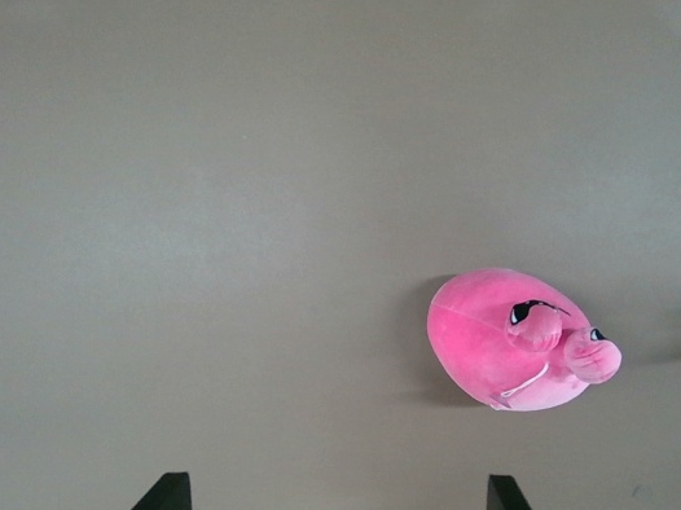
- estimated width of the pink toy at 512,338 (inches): 7.0
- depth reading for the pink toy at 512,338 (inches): 18.5
